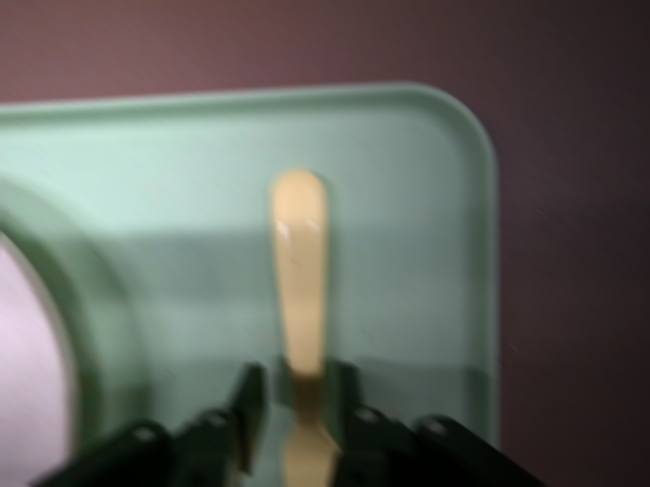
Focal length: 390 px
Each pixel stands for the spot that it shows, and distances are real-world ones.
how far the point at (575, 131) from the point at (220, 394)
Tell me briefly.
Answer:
About 17.8 cm, straight-line.
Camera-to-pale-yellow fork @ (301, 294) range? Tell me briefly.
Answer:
About 14.9 cm.
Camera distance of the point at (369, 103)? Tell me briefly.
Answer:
15.3 cm.
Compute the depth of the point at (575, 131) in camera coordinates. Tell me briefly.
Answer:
About 15.2 cm.
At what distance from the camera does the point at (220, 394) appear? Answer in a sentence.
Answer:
That's 16.4 cm.
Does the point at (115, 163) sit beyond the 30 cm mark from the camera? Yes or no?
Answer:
no
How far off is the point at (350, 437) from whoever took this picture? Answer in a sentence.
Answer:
It's 10.7 cm away.
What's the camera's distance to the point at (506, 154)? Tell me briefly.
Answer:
Estimated at 15.5 cm.
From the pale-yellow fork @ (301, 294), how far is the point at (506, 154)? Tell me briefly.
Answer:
Just about 9.8 cm.
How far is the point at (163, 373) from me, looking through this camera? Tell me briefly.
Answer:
Somewhere near 16.6 cm.
